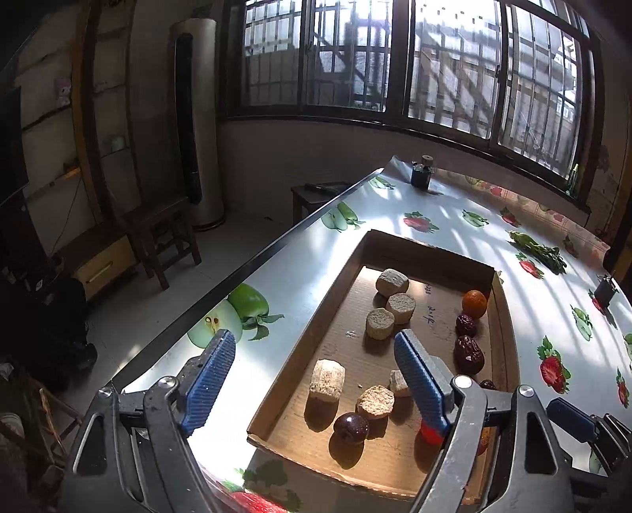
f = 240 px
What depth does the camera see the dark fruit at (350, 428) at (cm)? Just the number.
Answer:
14.2
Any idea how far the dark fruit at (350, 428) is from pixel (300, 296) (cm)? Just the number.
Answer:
16.0
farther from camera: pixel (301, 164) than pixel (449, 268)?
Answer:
yes
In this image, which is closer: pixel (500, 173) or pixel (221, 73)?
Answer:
pixel (500, 173)
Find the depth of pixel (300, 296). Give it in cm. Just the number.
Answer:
27.4
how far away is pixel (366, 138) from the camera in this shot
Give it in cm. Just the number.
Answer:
121.9
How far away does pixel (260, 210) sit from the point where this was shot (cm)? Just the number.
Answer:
189.3
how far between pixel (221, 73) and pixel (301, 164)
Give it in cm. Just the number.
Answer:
106.0
